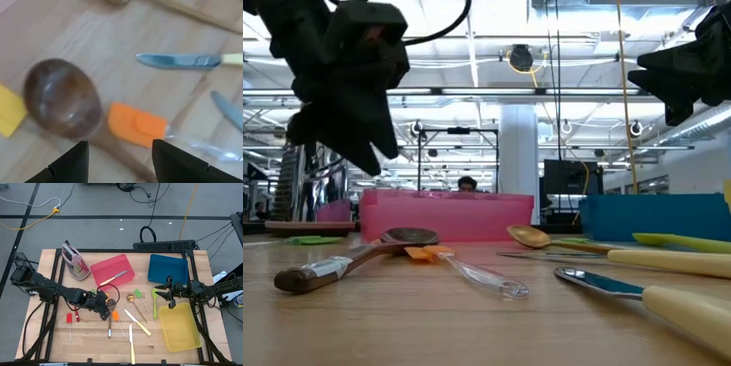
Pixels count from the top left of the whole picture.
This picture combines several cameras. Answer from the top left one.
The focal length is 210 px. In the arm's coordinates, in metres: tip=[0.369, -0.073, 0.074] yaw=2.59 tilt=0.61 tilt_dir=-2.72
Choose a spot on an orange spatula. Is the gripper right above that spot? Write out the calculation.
Orange spatula: at (136, 122)
Going straight down, the gripper lands at: (77, 144)
Gap right in the picture ≈ 0.054 m
Gap up in the picture ≈ 0.021 m
Picture right, in the arm's axes = (cos(yaw), sin(yaw)) = (cos(2.59), sin(2.59)) = (-0.852, 0.524)
Picture up, in the arm's axes = (-sin(yaw), cos(yaw)) = (-0.524, -0.852)
Move = gap right · picture right + gap up · picture up = 0.054 · (-0.852, 0.524) + 0.021 · (-0.524, -0.852) = (-0.057, 0.010) m
Target = tip + move = (0.369, -0.073) + (-0.057, 0.010) = (0.312, -0.063) m
Length of the move = √((-0.057)² + 0.010²) = 0.058 m
Lined up (within 0.02 m)? 0.058 ≥ 0.02, so no
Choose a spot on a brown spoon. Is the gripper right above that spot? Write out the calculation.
Brown spoon: at (63, 96)
Going straight down, the gripper lands at: (77, 144)
Gap right in the picture ≈ -0.019 m
Gap up in the picture ≈ 0.038 m
Picture right, in the arm's axes = (cos(yaw), sin(yaw)) = (cos(2.59), sin(2.59)) = (-0.852, 0.524)
Picture up, in the arm's axes = (-sin(yaw), cos(yaw)) = (-0.524, -0.852)
Move = gap right · picture right + gap up · picture up = -0.019 · (-0.852, 0.524) + 0.038 · (-0.524, -0.852) = (-0.004, -0.042) m
Target = tip + move = (0.369, -0.073) + (-0.004, -0.042) = (0.365, -0.115) m
Length of the move = √((-0.004)² + (-0.042)²) = 0.042 m
Lined up (within 0.02 m)? 0.042 ≥ 0.02, so no
